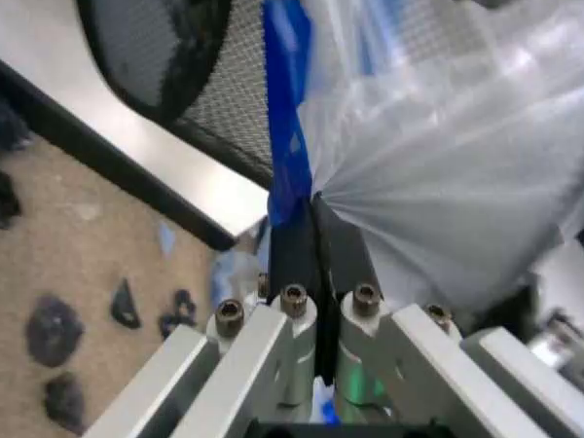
- Find the depth of pixel x=4, y=373.
- 0.298 metres
- Can you tell if pixel x=165, y=284 is closer to the camera than pixel x=60, y=29?
- No
- Find the depth of pixel x=149, y=292.
- 0.505 metres
- Compute the depth of pixel x=359, y=310 in camera coordinates.
- 0.092 metres
